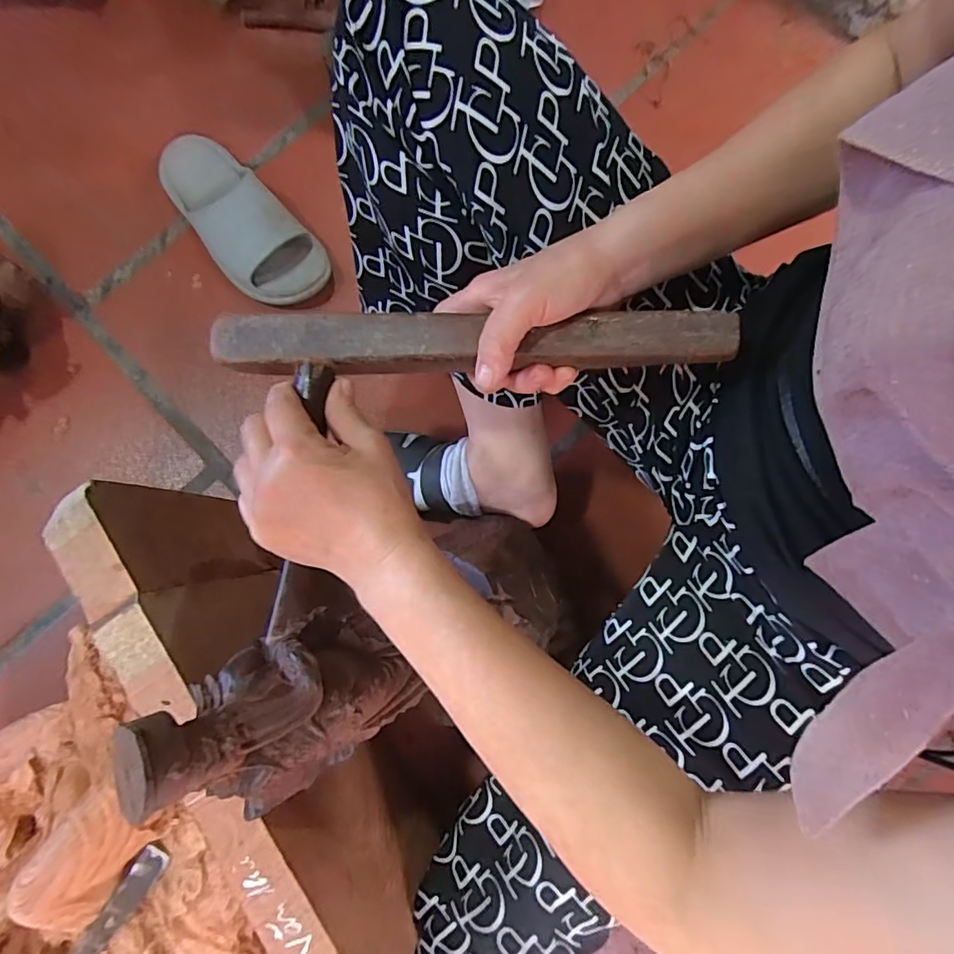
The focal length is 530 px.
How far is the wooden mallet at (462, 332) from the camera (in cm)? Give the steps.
Opposite edges: (208, 342), (740, 342)
Actual span across the view ~ 32.6 cm
Span in the image = 740 - 208 = 532 px
Depth = focal length * actual span / span in the image = 530 * 32.6 / 532 = 32.5 cm
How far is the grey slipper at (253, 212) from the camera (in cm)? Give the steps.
Opposite edges: (164, 147), (312, 299)
Actual span across the view ~ 24.1 cm
Span in the image = sqrt((312 - 164)**2 + (299 - 147)**2) = 212 px
Depth = focal length * actual span / span in the image = 530 * 24.1 / 212 = 60.2 cm
